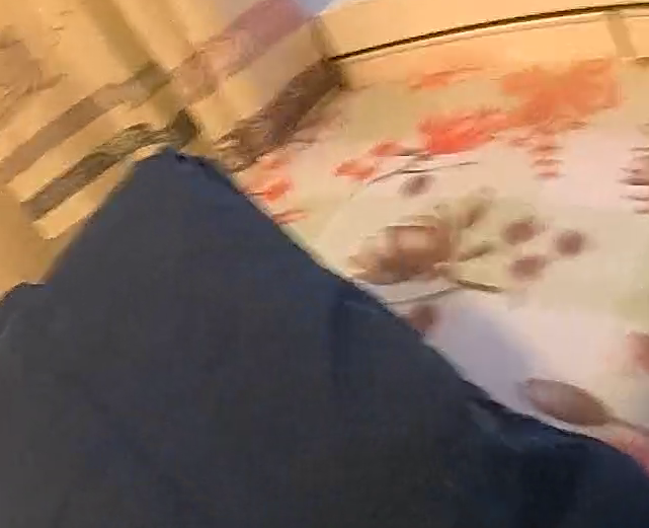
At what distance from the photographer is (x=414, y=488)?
9.8 cm

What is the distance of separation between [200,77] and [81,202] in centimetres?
38.3

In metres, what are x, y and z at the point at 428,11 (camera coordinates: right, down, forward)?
(0.068, -0.162, 0.369)

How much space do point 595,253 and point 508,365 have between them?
0.182ft

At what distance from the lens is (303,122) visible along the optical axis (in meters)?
0.418

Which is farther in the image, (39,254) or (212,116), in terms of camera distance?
(39,254)

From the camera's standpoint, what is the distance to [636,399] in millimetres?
157

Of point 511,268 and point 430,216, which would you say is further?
point 430,216

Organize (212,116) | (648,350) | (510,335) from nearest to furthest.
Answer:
(648,350), (510,335), (212,116)

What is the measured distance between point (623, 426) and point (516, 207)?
0.116m

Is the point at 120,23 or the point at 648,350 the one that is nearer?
the point at 648,350

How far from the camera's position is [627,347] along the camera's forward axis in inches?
6.76

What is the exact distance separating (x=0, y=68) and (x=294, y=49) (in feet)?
1.376

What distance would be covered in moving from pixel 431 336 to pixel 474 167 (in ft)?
0.346

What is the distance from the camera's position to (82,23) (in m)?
0.517

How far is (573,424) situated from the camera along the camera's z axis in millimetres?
162

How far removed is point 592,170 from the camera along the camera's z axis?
0.242 meters

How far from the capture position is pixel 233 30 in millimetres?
368

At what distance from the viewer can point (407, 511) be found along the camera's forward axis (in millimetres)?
96

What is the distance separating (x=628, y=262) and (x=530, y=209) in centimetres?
5.5

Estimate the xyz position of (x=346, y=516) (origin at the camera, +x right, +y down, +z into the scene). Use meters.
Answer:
(0.004, 0.041, 0.096)

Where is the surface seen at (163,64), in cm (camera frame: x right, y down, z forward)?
(-10.2, -13.8, 39.3)

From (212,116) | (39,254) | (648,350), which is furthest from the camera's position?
(39,254)
